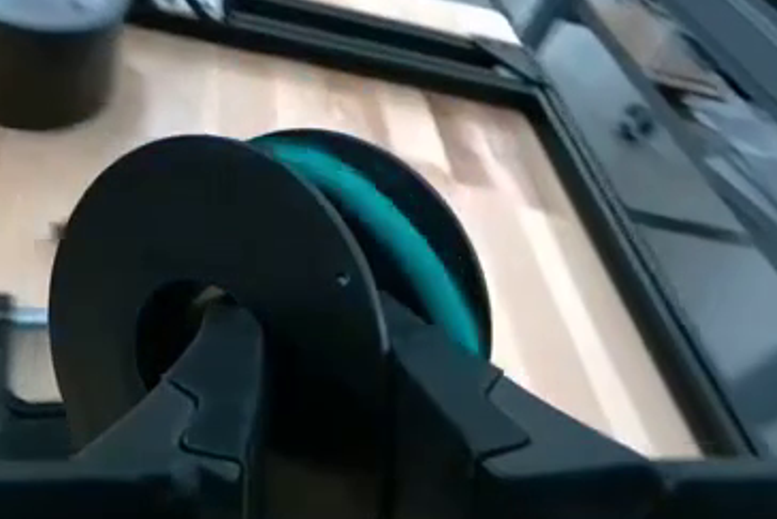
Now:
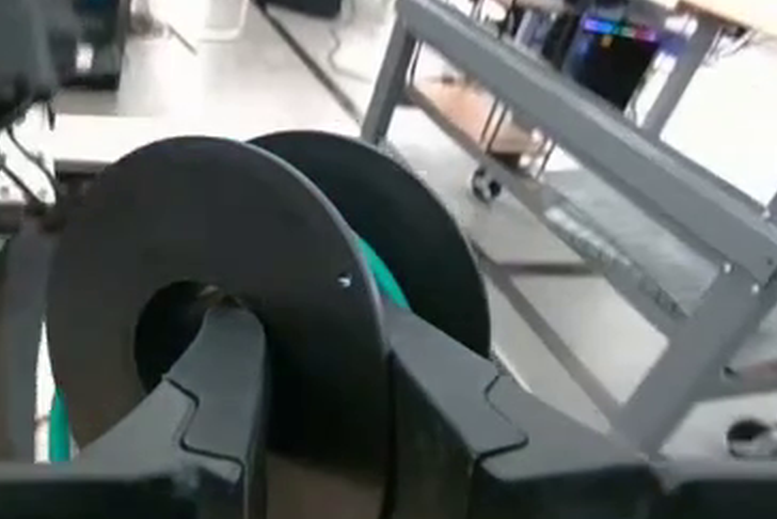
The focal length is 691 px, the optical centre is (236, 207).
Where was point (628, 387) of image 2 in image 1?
[748, 365]
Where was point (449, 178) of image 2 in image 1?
[598, 109]
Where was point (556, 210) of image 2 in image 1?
[719, 159]
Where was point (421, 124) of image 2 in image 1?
[583, 43]
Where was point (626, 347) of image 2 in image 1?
[752, 323]
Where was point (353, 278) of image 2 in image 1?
moved
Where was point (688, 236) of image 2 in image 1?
out of view
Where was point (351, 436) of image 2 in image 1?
on the gripper
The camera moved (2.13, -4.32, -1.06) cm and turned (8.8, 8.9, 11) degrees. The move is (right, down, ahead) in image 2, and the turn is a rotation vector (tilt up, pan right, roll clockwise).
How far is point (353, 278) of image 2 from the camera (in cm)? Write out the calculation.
Same point in image 1: it moved, so can't triangulate
Depth by eye ≈ 8.6 cm
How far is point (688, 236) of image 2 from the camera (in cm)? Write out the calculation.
Same point in image 1: out of view, so can't triangulate
Depth by eye ≈ 115.9 cm
